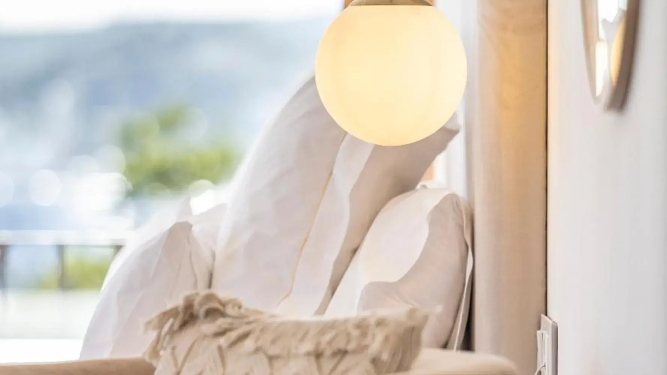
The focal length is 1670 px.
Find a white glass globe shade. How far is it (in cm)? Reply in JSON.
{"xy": [390, 70], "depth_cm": 223.3}
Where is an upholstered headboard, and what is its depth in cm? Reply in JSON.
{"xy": [504, 63], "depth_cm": 229.8}
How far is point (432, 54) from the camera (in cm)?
224.6
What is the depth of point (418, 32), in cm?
224.3
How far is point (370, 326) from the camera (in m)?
1.76
